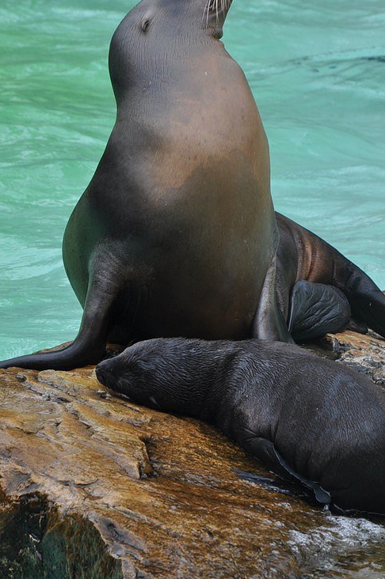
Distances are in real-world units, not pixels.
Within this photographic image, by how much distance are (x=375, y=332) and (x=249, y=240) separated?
2.17 meters

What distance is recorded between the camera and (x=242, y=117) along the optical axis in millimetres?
7716

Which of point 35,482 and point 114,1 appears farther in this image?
point 114,1

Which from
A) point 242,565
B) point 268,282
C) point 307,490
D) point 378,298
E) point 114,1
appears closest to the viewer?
point 242,565

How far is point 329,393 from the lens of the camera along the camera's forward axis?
5.88 meters

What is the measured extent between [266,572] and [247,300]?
331 cm

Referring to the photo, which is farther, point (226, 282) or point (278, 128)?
point (278, 128)

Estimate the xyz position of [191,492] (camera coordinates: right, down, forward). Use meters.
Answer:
(0.00, 0.51, 5.34)

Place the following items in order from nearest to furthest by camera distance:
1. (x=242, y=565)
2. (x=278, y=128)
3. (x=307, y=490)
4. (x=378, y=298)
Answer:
(x=242, y=565) → (x=307, y=490) → (x=378, y=298) → (x=278, y=128)

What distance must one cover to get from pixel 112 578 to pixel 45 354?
2.83m

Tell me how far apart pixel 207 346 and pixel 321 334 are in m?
2.08

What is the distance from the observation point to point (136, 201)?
290 inches

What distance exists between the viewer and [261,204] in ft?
25.8

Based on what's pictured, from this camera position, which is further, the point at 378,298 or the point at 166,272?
the point at 378,298

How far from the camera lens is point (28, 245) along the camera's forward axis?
49.8 feet

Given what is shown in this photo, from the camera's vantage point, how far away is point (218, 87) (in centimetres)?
771

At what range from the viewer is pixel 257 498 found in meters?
5.48

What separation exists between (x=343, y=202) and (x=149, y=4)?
9826 millimetres

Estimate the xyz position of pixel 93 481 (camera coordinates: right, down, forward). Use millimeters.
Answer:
(-237, 459, 5087)

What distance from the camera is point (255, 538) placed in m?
4.89

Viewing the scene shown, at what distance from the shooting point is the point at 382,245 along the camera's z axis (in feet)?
51.8

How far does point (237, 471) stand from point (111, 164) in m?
2.02

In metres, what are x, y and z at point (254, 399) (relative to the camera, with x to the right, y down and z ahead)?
(0.18, 0.32, 6.24)
